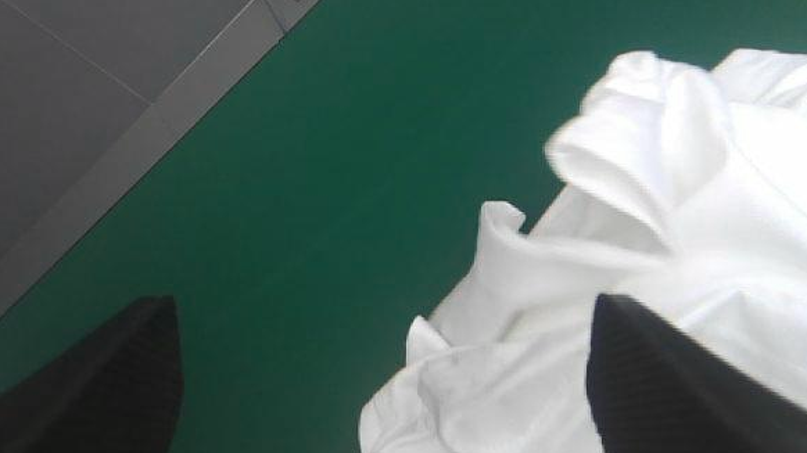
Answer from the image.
* **gap fingertips the crumpled T-shirt located at column 703, row 265:** 18 cm
